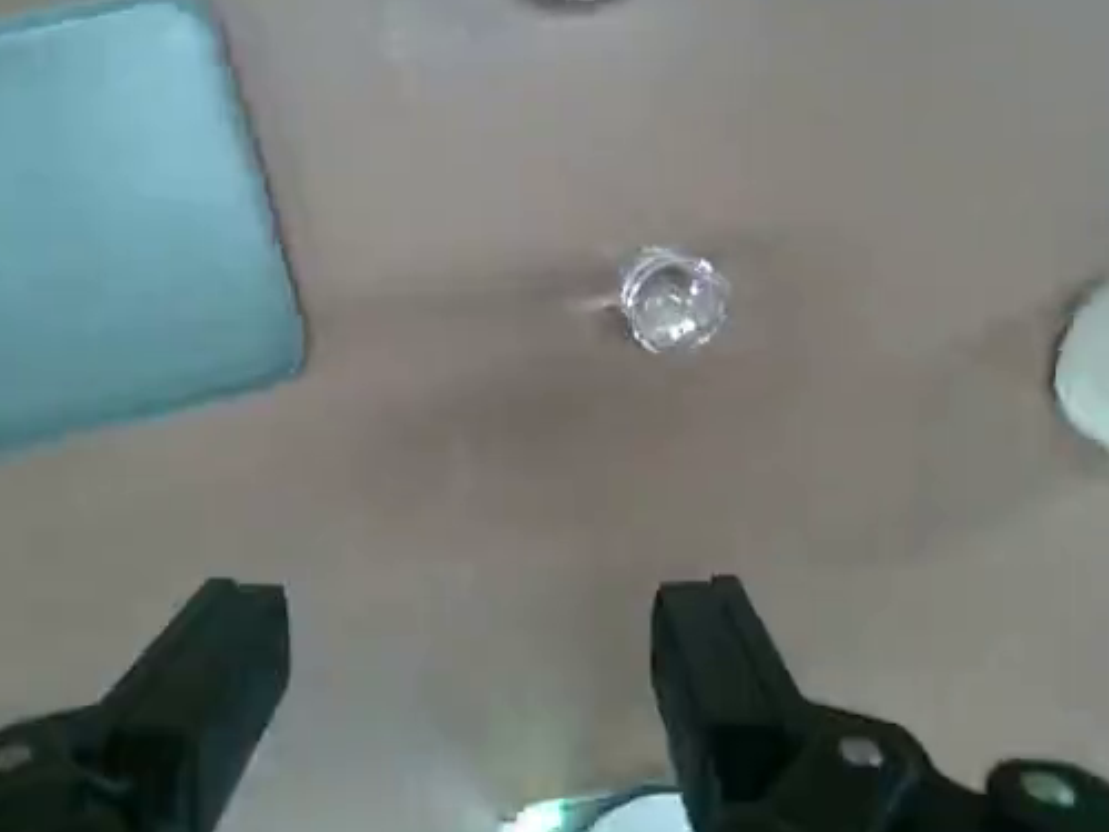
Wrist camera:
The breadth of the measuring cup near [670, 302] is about 3 inches.
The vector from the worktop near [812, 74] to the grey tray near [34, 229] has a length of 20 inches.
